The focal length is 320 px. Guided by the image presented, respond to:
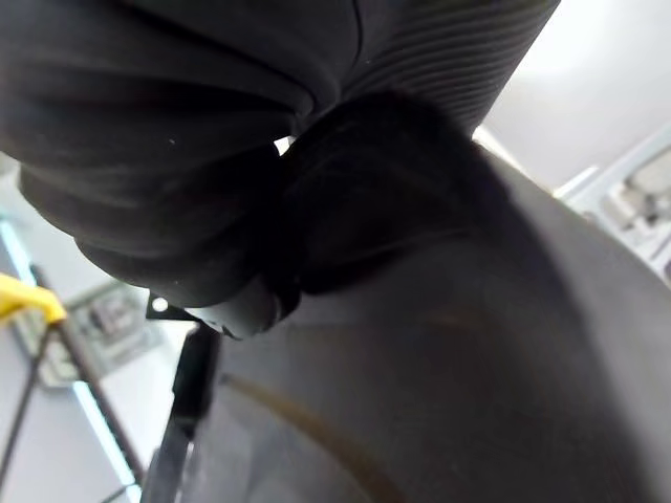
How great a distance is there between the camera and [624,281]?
77 mm

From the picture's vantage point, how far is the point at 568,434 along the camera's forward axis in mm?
61

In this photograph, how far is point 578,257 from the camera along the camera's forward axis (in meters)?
0.08

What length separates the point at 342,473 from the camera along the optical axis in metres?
0.08

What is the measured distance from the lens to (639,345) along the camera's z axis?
6.8cm

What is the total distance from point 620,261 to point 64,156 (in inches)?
4.75

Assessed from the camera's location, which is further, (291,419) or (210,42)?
(291,419)

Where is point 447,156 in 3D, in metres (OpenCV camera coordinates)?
(0.029, -0.027, 0.077)

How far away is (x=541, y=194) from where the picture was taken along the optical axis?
7.7 cm

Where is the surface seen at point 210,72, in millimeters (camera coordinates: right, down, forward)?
(-18, -30, 48)

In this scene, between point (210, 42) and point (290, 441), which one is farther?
point (290, 441)

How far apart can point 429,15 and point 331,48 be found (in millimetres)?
25

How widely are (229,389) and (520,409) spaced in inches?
3.79

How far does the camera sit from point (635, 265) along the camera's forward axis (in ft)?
0.27

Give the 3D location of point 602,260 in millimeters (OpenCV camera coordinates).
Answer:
(68, -2, 79)

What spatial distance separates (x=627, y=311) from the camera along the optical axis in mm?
72

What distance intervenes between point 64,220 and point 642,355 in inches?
4.79

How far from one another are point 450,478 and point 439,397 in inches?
0.61

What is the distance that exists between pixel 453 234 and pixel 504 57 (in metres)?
0.04

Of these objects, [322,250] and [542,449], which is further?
[322,250]

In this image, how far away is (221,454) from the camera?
0.12 meters
